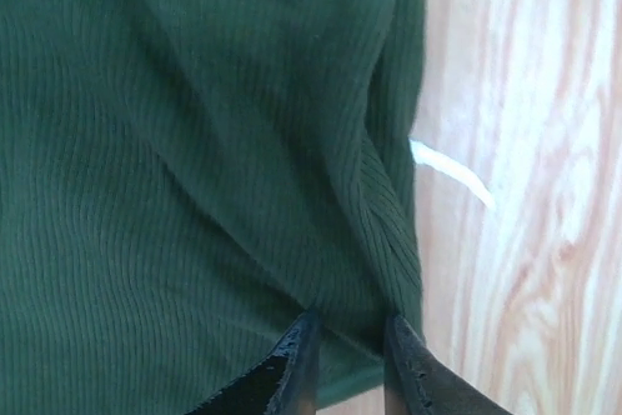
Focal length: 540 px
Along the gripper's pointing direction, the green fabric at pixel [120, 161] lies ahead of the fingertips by 25 mm.
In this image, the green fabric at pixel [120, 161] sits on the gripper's left.
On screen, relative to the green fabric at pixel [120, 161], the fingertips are lower.
